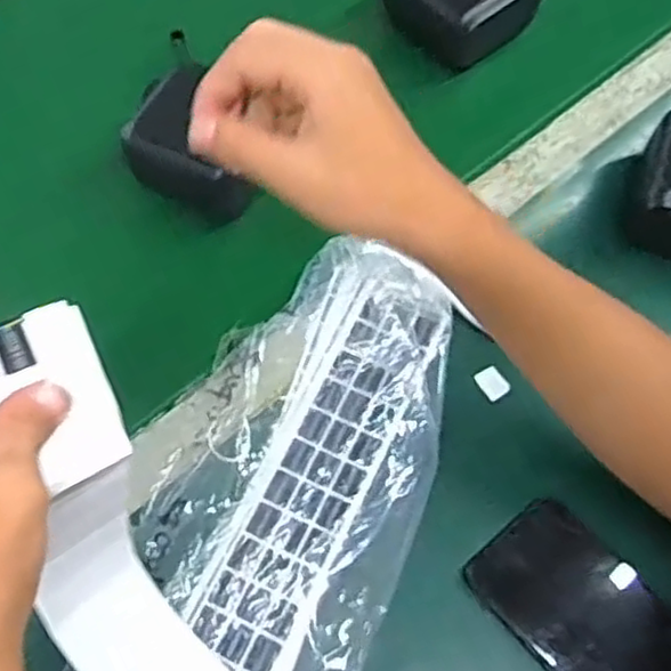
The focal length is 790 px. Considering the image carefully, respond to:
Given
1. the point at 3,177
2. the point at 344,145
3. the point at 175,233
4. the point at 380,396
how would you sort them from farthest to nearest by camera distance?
the point at 3,177 → the point at 175,233 → the point at 380,396 → the point at 344,145

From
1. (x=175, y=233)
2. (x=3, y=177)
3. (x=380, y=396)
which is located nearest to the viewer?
(x=380, y=396)

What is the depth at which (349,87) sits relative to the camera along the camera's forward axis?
1.219 ft

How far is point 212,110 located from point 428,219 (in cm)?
11.4

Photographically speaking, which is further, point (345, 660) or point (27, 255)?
point (27, 255)

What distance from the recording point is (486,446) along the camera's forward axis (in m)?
0.496

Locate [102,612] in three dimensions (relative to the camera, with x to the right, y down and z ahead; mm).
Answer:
(-121, 143, 392)

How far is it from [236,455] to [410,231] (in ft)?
0.606

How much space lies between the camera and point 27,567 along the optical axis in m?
0.243

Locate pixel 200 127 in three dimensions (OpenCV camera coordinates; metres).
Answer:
(-0.065, -0.099, 0.379)

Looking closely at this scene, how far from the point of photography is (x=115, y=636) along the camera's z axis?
39.3cm

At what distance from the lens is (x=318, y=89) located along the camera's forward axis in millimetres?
365

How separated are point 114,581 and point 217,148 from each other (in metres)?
0.226

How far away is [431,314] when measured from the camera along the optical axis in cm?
50.9

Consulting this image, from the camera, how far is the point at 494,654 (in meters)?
0.432

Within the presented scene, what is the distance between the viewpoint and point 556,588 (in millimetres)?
446

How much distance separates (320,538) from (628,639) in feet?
0.577

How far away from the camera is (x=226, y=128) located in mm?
373

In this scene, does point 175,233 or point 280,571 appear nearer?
point 280,571

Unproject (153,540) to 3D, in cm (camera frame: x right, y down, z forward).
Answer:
(-10.4, 11.7, 43.8)

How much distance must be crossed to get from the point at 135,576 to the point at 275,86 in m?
0.257

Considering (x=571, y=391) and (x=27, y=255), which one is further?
(x=27, y=255)

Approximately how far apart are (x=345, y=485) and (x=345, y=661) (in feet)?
0.320
